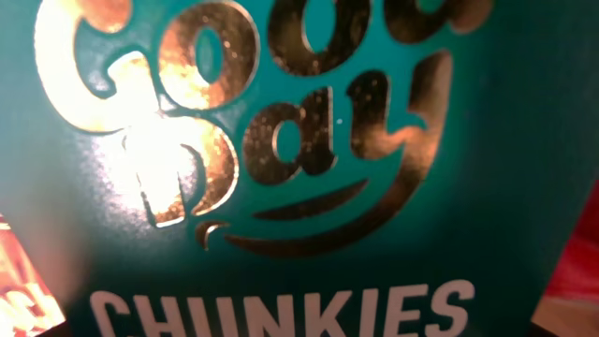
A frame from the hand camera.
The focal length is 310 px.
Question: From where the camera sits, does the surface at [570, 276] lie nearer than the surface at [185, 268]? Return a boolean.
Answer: False

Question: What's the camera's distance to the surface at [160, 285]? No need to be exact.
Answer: The depth of the surface at [160, 285] is 0.06 meters.

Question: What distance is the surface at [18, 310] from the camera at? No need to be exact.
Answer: The distance from the camera to the surface at [18, 310] is 0.12 meters.

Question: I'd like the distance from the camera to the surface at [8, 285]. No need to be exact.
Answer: Looking through the camera, the surface at [8, 285] is about 0.11 meters away.

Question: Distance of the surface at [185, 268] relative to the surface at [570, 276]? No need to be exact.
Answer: The real-world distance between the surface at [570, 276] and the surface at [185, 268] is approximately 0.10 meters.

